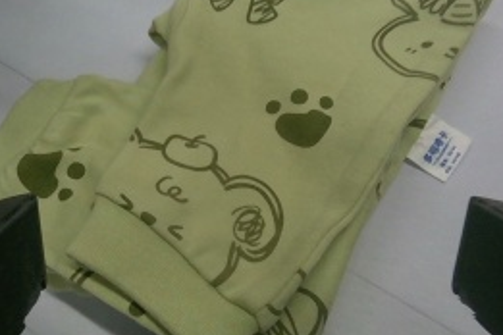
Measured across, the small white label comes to 0.8 inches.
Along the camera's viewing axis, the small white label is 7.4 inches out.
